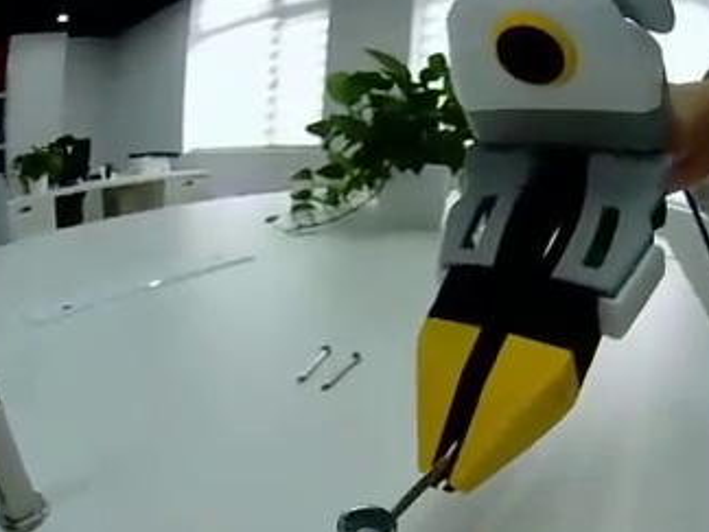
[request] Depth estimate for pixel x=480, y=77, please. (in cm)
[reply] Approx. 15 cm
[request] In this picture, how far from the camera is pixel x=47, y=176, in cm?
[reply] Approx. 268 cm
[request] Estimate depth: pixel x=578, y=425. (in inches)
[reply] Approx. 10 in
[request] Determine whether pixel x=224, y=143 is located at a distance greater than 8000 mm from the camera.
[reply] No
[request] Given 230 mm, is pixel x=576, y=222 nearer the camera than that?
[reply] Yes
